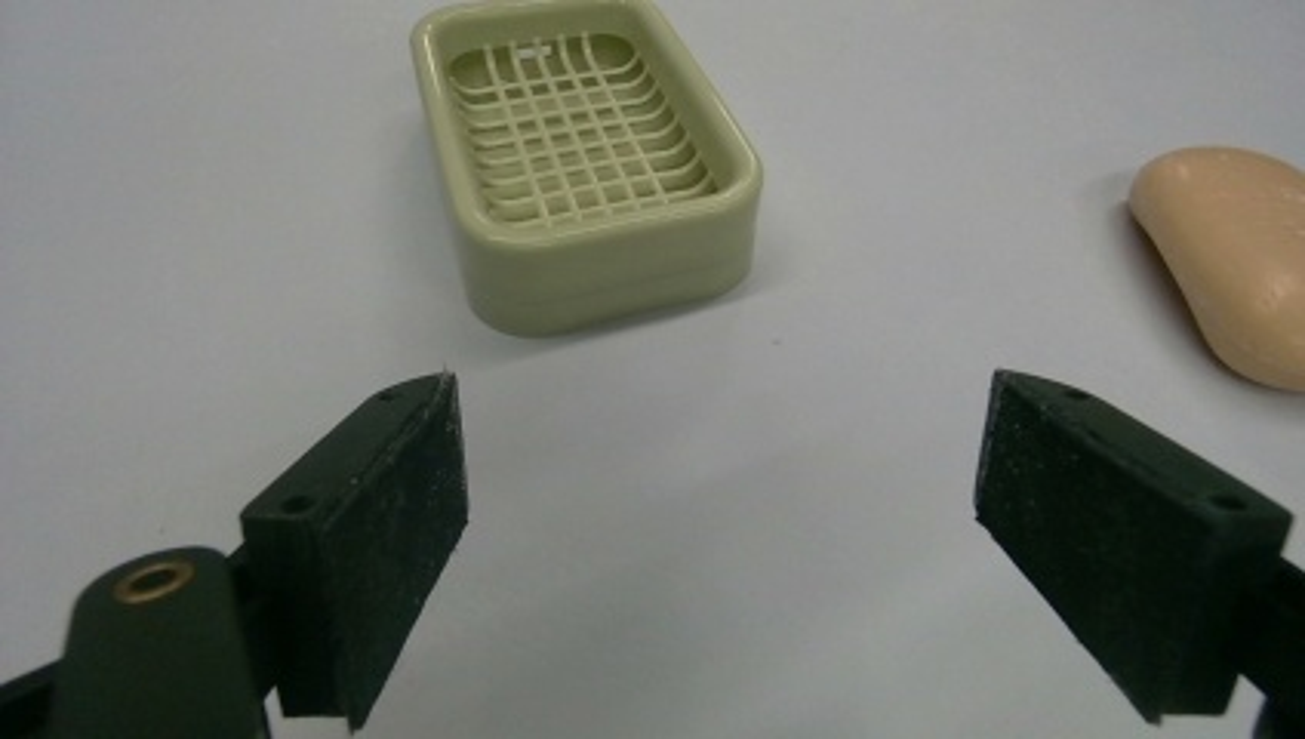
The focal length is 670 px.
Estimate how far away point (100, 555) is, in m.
0.144
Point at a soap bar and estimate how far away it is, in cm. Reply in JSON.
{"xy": [1217, 198], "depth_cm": 19.6}
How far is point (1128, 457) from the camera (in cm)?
7.2
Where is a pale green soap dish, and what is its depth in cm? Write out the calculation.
Location: (601, 164)
Endpoints: (448, 183), (730, 119)
Size in pixels = √((730 − 448)² + (183 − 119)²) = 289 px
Physical size ≈ 8.1 cm
Depth = focal length × physical size / size in pixels = 670 × 8.1 / 289 = 18.8 cm
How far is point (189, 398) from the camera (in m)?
0.168
